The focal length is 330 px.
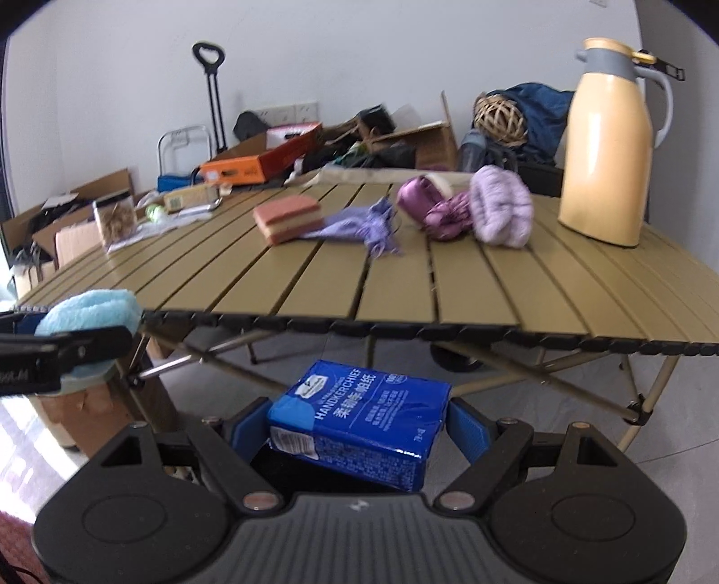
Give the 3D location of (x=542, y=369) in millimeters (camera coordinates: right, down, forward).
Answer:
(197, 50, 326)

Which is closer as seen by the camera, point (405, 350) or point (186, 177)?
point (405, 350)

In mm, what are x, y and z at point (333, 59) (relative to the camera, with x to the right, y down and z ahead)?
(-108, -993, 961)

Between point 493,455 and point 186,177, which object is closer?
point 493,455

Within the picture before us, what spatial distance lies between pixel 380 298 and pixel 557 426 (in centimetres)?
71.0

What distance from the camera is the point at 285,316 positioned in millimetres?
239

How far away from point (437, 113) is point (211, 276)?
1105 millimetres

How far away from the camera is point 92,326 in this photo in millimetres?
143

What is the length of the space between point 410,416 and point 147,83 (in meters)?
1.771

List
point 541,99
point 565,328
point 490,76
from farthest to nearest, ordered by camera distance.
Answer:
point 490,76 > point 541,99 > point 565,328

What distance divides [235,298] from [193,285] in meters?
0.068

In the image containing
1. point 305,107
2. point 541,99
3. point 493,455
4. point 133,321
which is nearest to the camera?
point 493,455

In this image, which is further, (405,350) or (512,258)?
(405,350)

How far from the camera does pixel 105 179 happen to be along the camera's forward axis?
1.226m

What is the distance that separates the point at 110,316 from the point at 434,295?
23.0cm

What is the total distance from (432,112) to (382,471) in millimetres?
1259

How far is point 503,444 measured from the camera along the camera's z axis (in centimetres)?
7.8

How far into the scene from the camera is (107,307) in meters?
0.158

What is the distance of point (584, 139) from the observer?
339 mm

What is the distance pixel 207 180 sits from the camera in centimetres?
81.4

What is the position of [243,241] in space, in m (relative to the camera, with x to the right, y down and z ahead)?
(-0.152, -0.106, 0.402)

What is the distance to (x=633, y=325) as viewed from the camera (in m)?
0.209

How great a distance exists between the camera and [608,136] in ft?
0.993
